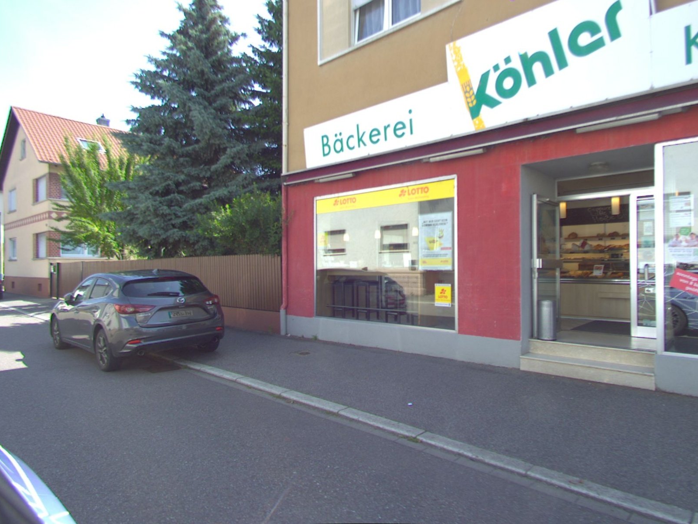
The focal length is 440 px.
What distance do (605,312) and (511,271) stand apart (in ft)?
10.2

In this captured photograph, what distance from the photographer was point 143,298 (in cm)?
649

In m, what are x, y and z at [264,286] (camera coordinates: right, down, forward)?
(-1.82, 0.51, 9.51)

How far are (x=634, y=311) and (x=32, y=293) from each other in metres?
27.5

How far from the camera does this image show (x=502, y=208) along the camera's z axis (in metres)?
5.81

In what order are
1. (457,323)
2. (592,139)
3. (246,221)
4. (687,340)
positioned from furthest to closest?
(246,221) → (457,323) → (687,340) → (592,139)

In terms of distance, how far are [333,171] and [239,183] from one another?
189 inches

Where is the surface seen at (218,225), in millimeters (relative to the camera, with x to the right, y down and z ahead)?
(-2835, -765, 9640)

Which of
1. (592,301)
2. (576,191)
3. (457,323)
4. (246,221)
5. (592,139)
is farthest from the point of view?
(246,221)

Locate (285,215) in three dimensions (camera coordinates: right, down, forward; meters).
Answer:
(-1.28, -0.93, 8.99)

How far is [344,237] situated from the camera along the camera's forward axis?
10020 mm

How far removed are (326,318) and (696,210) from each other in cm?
581

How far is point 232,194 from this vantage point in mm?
11121

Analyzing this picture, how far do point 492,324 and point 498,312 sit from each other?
0.17m

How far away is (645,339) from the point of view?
7110mm

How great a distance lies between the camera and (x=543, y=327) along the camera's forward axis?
577cm

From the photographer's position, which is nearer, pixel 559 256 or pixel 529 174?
pixel 529 174

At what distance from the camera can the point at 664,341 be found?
4555mm

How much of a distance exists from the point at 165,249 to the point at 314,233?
7.29 metres

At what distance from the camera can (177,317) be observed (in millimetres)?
6687

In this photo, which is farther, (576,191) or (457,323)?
(457,323)

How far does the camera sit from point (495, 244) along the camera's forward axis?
19.3ft

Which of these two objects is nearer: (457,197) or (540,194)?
(540,194)
